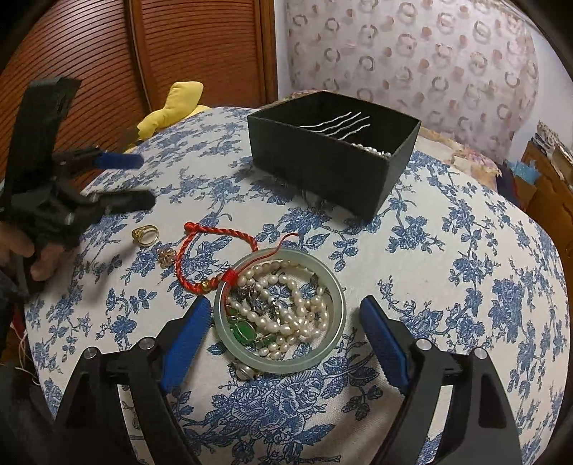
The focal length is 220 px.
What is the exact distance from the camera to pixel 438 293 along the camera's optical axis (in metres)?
0.120

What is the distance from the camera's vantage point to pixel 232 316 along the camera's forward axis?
112mm

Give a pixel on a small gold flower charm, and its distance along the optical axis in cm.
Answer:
(167, 256), 14.6 cm

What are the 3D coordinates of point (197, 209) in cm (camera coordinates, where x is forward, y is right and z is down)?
(17.9, -7.6, -2.8)

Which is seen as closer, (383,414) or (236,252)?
(383,414)

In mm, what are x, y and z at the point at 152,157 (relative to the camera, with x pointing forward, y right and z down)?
(255, -189, -118)

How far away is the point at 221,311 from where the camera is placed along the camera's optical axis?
11.0 centimetres

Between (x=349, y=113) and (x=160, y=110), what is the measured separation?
0.532 m

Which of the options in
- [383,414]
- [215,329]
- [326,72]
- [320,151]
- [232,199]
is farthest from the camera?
[326,72]

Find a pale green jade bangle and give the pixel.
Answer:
(281, 309)

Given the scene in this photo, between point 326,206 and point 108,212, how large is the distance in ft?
0.537

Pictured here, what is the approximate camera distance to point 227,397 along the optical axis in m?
0.091

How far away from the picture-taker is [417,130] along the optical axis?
0.531ft

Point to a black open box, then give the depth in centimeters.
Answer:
(322,172), 16.0 centimeters

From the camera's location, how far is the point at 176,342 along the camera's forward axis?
2.95 inches

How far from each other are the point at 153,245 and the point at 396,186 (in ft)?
0.734

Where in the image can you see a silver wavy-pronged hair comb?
[340,125]

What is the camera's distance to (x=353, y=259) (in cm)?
14.2

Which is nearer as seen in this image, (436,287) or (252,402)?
(252,402)

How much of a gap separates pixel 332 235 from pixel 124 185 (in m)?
0.256

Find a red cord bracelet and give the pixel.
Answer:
(215,250)

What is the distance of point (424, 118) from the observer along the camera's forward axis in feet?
4.604
